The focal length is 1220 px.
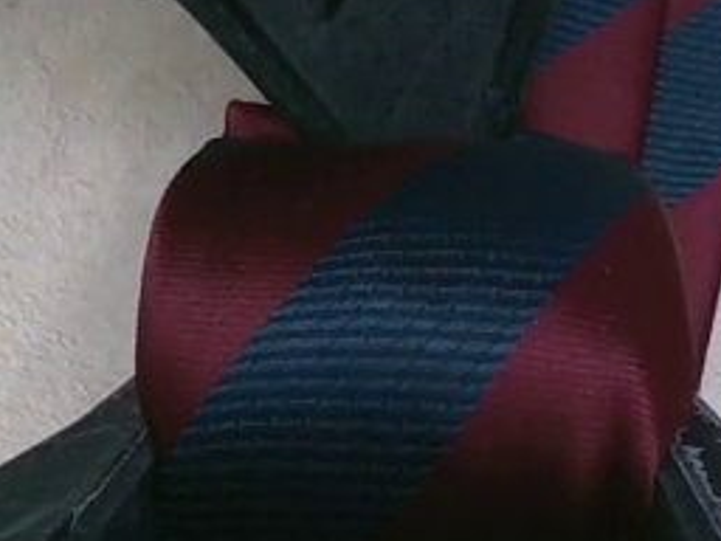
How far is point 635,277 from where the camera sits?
0.111m

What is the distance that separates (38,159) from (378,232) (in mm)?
67

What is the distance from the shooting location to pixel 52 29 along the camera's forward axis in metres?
0.165

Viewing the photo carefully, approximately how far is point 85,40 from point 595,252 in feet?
0.278

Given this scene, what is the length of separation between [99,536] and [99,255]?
0.245ft

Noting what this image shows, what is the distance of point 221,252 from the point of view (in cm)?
11.3

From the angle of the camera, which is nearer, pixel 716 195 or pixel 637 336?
pixel 637 336

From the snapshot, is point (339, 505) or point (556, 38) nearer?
point (339, 505)

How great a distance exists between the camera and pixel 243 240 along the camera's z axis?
113 millimetres

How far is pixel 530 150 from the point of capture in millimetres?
120

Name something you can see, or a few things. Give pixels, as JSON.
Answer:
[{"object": "maroon tie", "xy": [418, 401]}]

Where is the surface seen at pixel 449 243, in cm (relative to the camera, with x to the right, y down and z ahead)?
(0.8, -0.3, 11.1)

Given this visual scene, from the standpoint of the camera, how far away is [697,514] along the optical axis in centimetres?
8.9

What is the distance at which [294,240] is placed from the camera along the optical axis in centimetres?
11.3

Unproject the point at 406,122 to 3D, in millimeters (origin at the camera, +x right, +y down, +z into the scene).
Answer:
(5, -16, 130)

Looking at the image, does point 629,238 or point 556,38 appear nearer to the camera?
point 629,238

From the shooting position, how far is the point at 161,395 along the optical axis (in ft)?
0.368

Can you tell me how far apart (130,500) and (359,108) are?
4.9 centimetres
